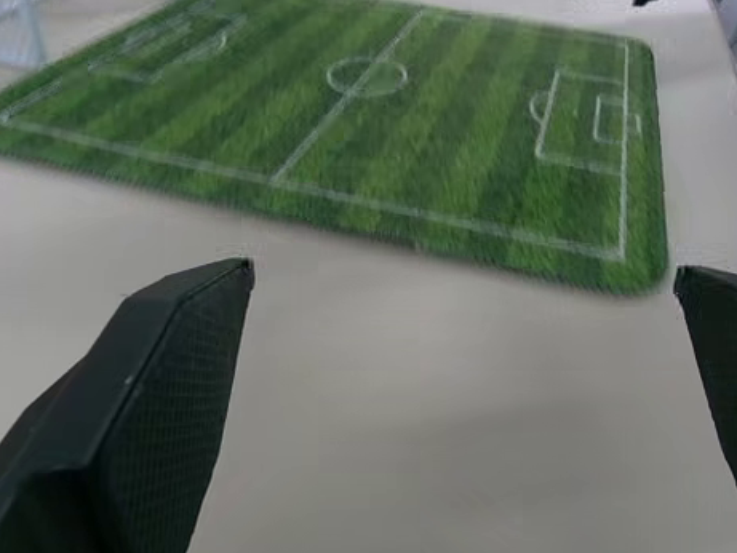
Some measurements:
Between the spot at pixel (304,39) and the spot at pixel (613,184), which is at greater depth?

the spot at pixel (304,39)

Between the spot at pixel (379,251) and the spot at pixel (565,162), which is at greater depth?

the spot at pixel (565,162)

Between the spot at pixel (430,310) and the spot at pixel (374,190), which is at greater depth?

the spot at pixel (374,190)

